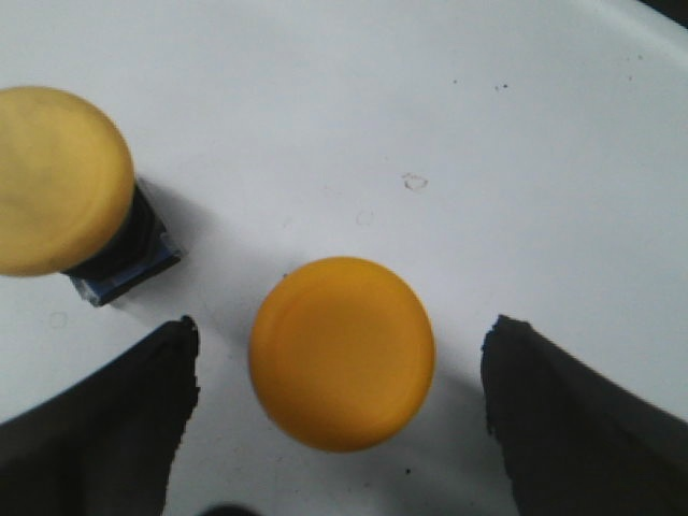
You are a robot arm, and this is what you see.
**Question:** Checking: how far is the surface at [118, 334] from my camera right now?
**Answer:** Around 0.17 metres

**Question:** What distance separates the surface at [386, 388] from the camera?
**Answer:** Around 0.11 metres

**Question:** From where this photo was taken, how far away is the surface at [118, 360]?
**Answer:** Around 0.10 metres

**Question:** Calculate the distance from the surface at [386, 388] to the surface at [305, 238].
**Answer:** Around 0.09 metres

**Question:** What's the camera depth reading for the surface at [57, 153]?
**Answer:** Around 0.10 metres

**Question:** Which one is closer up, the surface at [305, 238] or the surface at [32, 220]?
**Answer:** The surface at [32, 220]

